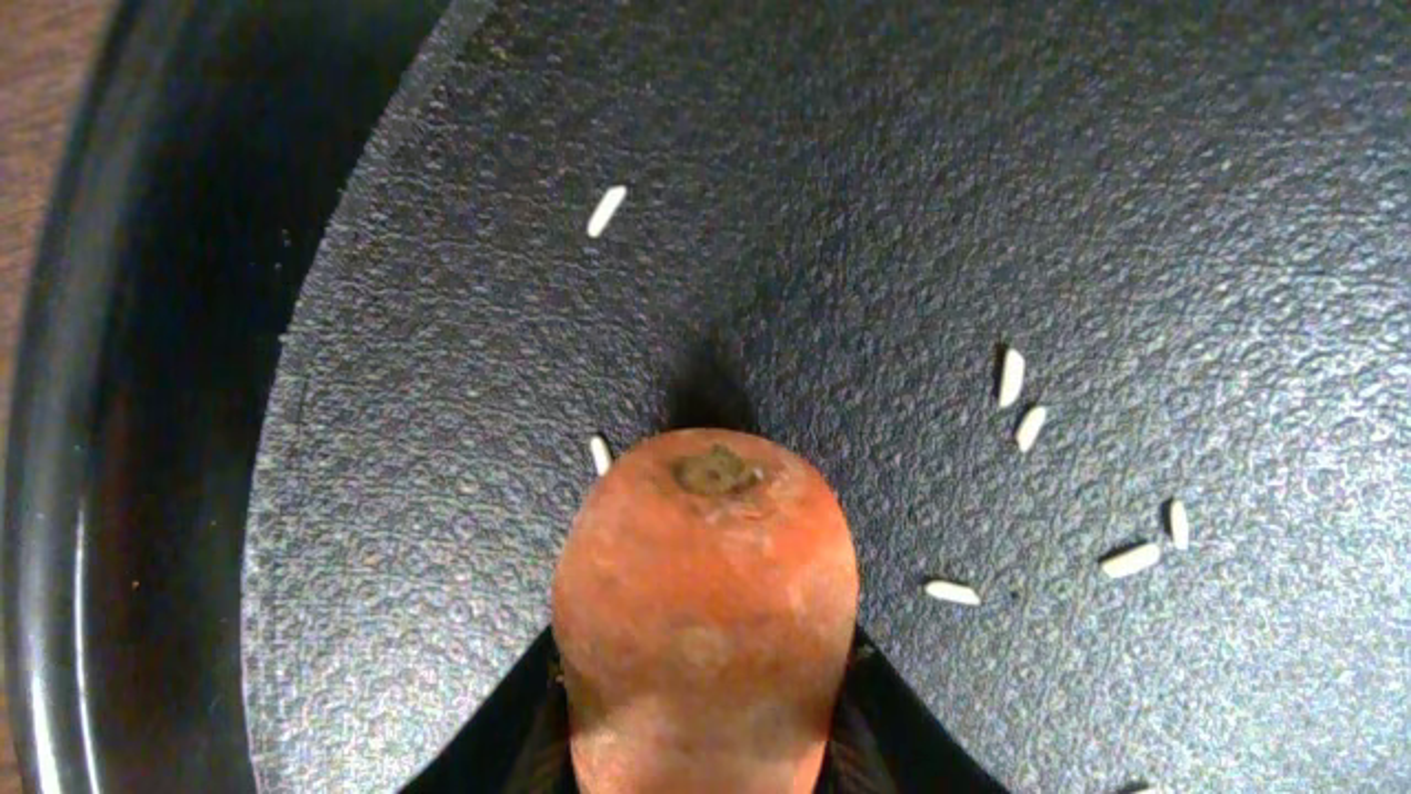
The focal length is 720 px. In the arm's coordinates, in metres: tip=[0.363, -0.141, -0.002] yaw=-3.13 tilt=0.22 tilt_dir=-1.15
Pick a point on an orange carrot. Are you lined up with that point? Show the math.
Orange carrot: at (708, 563)
Going straight down, the gripper lands at: (700, 652)
Gap right in the picture ≈ 0.003 m
Gap up in the picture ≈ 0.023 m
Picture right, in the arm's axes = (cos(yaw), sin(yaw)) = (cos(-3.13), sin(-3.13)) = (-1.000, -0.012)
Picture up, in the arm's axes = (-sin(yaw), cos(yaw)) = (0.012, -1.000)
Move = gap right × picture right + gap up × picture up = 0.003 × (-1.000, -0.012) + 0.023 × (0.012, -1.000) = (-0.003, -0.023) m
New position = tip + move = (0.363, -0.141) + (-0.003, -0.023) = (0.360, -0.164) m
Length of the move = √((-0.003)² + (-0.023)²) = 0.023 m
Lined up (within 0.02 m)? 0.023 ≥ 0.02, so no
